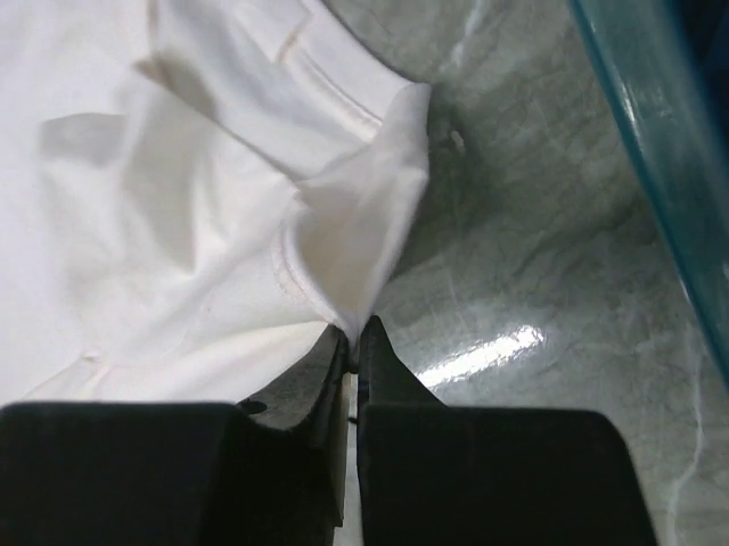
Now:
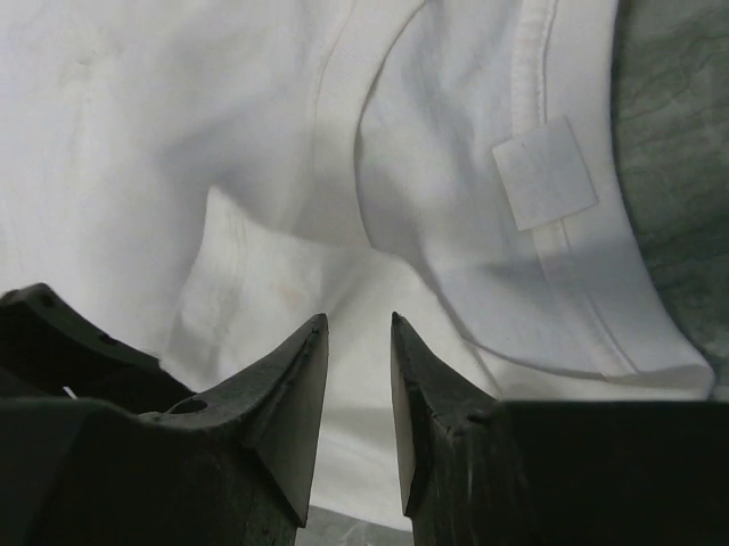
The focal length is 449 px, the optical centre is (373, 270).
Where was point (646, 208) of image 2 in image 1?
[531, 211]
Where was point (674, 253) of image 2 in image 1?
[565, 240]
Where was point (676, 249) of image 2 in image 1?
[564, 238]
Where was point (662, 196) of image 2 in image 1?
[539, 199]
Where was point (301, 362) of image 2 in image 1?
on the gripper
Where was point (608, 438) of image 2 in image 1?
on the gripper
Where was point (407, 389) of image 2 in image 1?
on the gripper
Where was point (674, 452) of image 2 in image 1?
on the gripper
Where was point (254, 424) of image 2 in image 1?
on the gripper
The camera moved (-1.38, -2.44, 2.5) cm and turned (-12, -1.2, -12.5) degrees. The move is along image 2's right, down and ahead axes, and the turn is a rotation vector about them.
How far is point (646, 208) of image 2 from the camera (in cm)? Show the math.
Same point in image 1: (531, 211)
Lens distortion: small
With the camera's turn undone = (531, 211) rotated by (12, 1.2, 12.5) degrees = (569, 151)
Parallax in x = 569 - 646 = -77 px
Pixels from centre = 569 - 373 = 196 px
Depth = (focal length * move right - pixels from centre * move ahead) / parallax = (449 * (-1.38) - 196 * 2.5) / (-77) = (-619.62 - 490) / (-77) = -1109.62 / (-77) = 14.4 cm
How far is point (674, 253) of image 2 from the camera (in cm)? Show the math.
Same point in image 1: (565, 240)
Lens distortion: small
With the camera's turn undone = (565, 240) rotated by (12, 1.2, 12.5) degrees = (594, 189)
Parallax in x = 594 - 674 = -80 px
Pixels from centre = 594 - 373 = 221 px
Depth = (focal length * move right - pixels from centre * move ahead) / parallax = (449 * (-1.38) - 221 * 2.5) / (-80) = (-619.62 - 552.5) / (-80) = -1172.12 / (-80) = 14.7 cm
